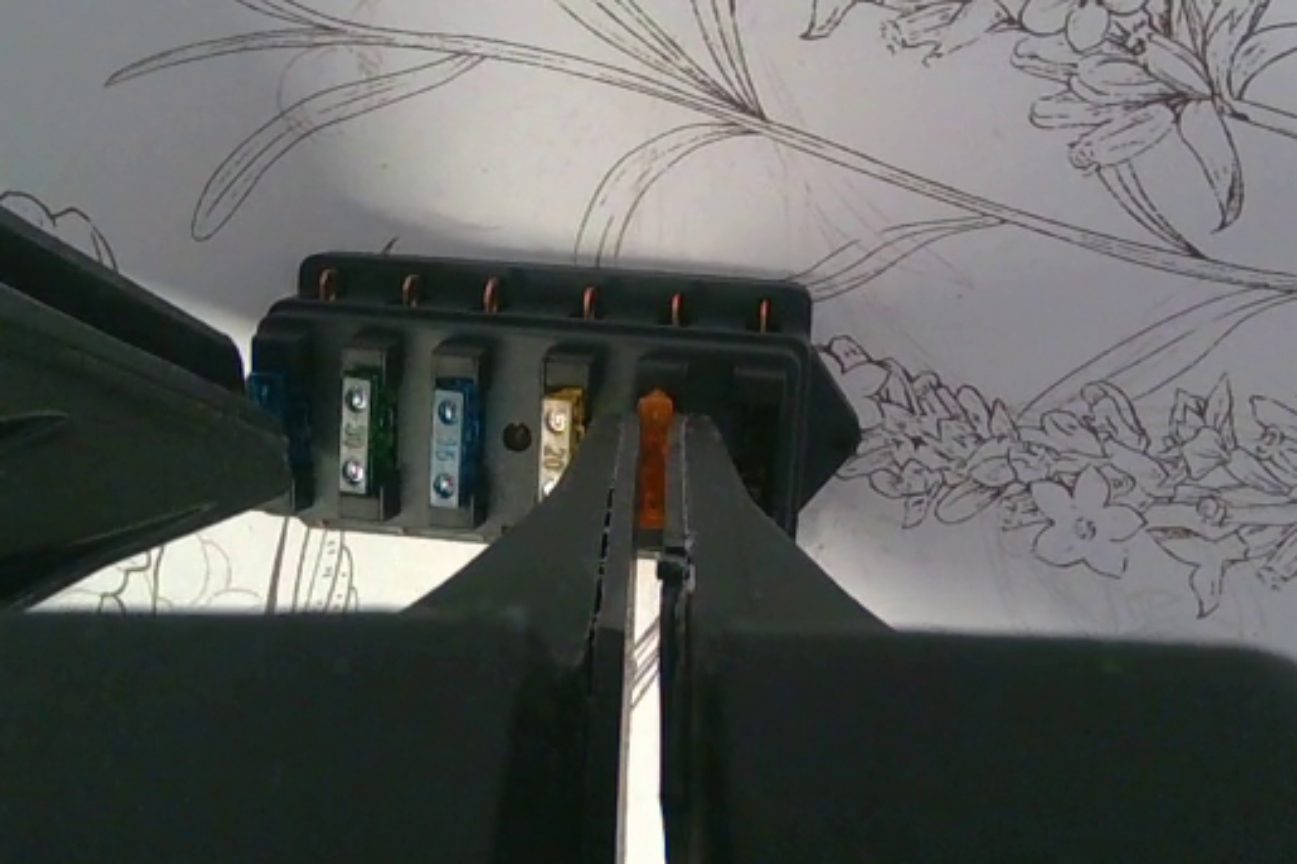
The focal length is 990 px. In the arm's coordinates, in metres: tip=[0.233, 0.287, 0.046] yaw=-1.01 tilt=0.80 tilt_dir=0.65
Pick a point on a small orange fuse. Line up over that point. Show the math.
Small orange fuse: pixel (658, 409)
Where the gripper would land: (651, 398)
Offset right in the image ≈ 0.006 m
Offset up in the image ≈ 0.006 m
Image right, in the arm's axes = (cos(yaw), sin(yaw)) = (cos(-1.01), sin(-1.01)) = (0.532, -0.847)
Image up, in the arm's axes = (-sin(yaw), cos(yaw)) = (0.847, 0.532)
Move = offset right · image right + offset up · image up = 0.006 · (0.532, -0.847) + 0.006 · (0.847, 0.532) = (0.008, -0.002) m
Target = tip + move = (0.233, 0.287) + (0.008, -0.002) = (0.241, 0.285) m
Length of the move = √(0.008² + (-0.002)²) = 0.008 m
Lined up already (within 0.02 m)? 0.008 < 0.02, so yes
